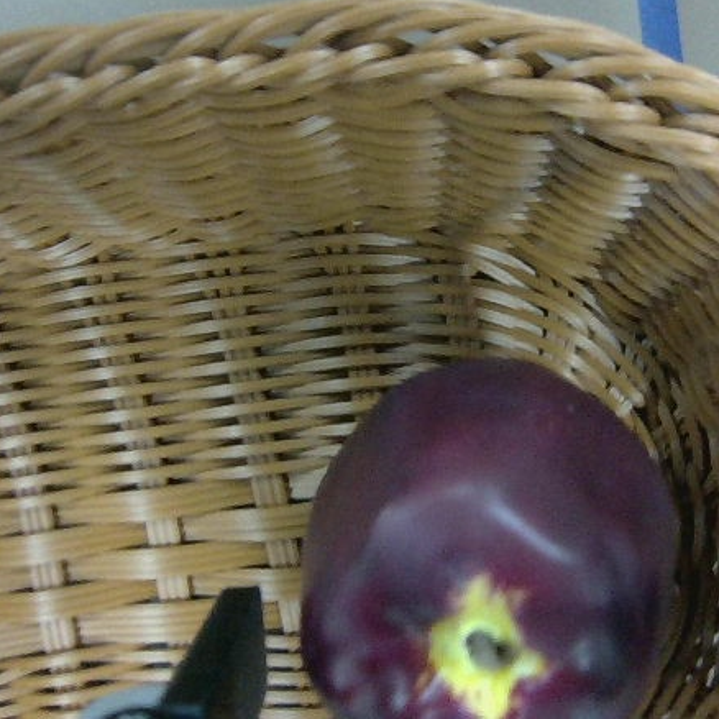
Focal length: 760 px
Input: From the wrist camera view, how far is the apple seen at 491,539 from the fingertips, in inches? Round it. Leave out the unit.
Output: 1
